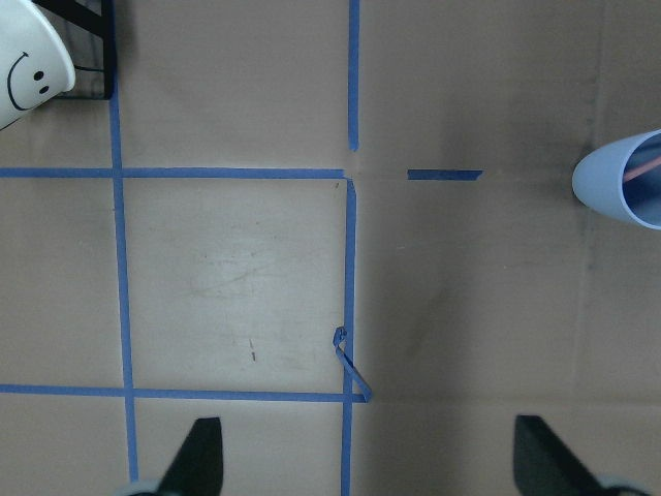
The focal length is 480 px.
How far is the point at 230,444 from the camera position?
0.528 meters

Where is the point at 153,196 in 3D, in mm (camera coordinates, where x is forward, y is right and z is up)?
(489, -186, 52)

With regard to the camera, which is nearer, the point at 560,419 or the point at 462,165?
the point at 462,165

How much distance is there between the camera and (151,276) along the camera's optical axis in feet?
1.645

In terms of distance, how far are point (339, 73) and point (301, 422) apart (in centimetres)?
36.6

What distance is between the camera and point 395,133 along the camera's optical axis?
471 millimetres

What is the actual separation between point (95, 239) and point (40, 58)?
0.632ft

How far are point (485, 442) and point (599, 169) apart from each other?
12.03 inches

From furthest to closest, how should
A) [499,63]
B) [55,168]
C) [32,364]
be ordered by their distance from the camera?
[32,364] > [55,168] > [499,63]

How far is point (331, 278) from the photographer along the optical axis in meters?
0.495

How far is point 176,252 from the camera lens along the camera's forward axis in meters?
0.497

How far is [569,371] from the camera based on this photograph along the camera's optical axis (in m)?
0.502

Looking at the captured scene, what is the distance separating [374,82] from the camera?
46.4 cm

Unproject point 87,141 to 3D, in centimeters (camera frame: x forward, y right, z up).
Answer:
(48.2, -25.0, 10.7)

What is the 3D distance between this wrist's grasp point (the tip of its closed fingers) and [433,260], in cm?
34.3

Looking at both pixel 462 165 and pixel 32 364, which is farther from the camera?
pixel 32 364

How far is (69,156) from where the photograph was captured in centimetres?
48.5

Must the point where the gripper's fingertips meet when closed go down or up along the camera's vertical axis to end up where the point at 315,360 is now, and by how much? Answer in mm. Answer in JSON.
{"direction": "down", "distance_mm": 62}

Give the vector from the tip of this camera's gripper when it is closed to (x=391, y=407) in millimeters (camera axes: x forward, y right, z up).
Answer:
(354, 49, -114)

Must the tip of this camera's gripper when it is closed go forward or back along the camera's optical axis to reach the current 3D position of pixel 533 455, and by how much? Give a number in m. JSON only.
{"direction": "back", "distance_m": 0.029}

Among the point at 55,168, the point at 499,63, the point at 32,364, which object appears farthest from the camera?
the point at 32,364

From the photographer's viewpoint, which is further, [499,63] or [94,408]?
[94,408]

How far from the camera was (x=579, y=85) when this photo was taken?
0.458 m

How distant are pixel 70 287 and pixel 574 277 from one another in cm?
52.5

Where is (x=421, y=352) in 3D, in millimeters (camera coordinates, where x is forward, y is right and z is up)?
(504, 92, -111)

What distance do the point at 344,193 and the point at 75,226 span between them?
0.922 ft

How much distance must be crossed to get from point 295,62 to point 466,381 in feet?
1.215
